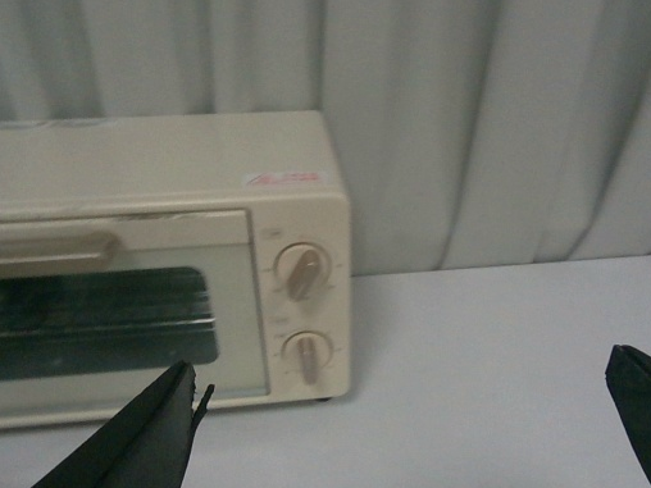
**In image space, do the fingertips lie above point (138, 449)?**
yes

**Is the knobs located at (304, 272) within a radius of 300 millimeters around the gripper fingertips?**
yes

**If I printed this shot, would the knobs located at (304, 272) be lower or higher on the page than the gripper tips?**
higher

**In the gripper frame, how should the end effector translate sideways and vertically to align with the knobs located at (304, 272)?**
left: 31 millimeters and down: 109 millimeters

